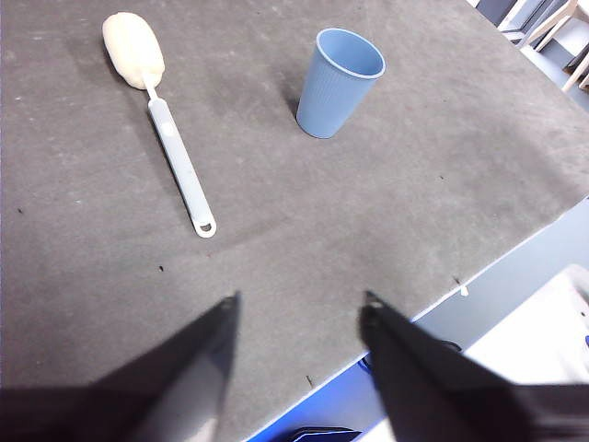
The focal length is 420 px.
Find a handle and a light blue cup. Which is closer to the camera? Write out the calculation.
Handle: pixel (199, 211), depth ≈ 39.0 cm
Light blue cup: pixel (351, 74), depth ≈ 44.4 cm
Depths: 39.0 < 44.4
Answer: handle
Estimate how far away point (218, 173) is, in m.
0.44
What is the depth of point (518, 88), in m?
0.81
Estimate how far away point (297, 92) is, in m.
0.57
